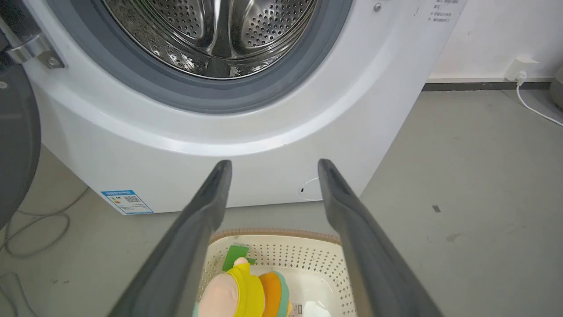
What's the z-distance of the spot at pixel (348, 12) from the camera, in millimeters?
Around 256 millimeters.

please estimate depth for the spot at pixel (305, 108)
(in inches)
Around 14 inches.

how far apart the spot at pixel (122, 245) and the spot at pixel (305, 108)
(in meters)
Around 0.54 meters.

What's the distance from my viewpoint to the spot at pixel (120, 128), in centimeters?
Around 34 centimeters.

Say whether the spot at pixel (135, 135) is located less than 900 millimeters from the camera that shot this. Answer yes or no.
Yes.

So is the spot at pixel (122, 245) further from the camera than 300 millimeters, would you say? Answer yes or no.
Yes.

